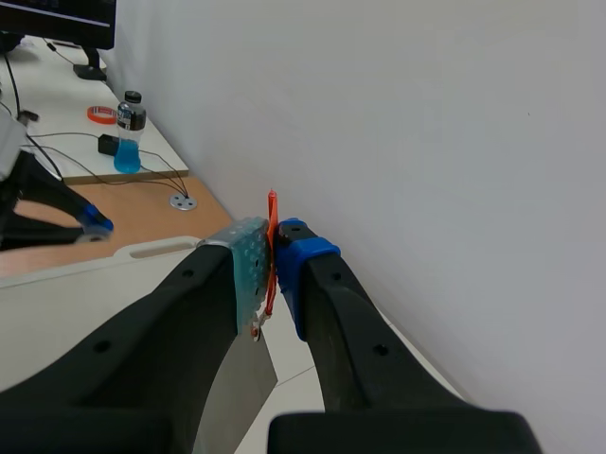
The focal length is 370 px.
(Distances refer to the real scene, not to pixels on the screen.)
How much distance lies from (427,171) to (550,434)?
434mm

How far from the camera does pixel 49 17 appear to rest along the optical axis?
1.117 metres

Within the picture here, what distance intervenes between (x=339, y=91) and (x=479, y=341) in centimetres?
50.9

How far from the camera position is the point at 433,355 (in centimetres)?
66.4

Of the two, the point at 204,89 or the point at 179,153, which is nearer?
the point at 204,89

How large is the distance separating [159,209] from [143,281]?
514mm

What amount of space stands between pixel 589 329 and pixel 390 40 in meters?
0.523

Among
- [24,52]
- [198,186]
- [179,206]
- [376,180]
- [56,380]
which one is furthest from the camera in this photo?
[24,52]

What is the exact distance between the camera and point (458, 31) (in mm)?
534

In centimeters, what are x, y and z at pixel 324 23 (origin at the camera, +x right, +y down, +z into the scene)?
(3.1, -38.7, 70.6)

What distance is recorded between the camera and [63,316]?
0.434m

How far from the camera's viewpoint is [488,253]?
564 millimetres

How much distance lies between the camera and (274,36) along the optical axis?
0.809 meters

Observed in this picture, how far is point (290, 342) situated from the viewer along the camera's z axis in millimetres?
520

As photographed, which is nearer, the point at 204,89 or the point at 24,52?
the point at 204,89

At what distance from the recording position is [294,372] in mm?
485

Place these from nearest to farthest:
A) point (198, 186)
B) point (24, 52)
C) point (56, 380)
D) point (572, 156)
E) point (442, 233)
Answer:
point (56, 380)
point (572, 156)
point (442, 233)
point (198, 186)
point (24, 52)

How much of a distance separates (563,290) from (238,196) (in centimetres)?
77.2

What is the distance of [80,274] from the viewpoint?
1.585 feet

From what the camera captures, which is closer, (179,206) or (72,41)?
(179,206)

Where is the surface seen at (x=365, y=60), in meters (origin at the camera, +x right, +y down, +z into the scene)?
(0.101, -0.293, 0.655)

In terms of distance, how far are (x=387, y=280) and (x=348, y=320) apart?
0.656 m

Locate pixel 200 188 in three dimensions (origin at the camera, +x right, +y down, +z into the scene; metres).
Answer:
(-0.326, -0.109, 1.123)
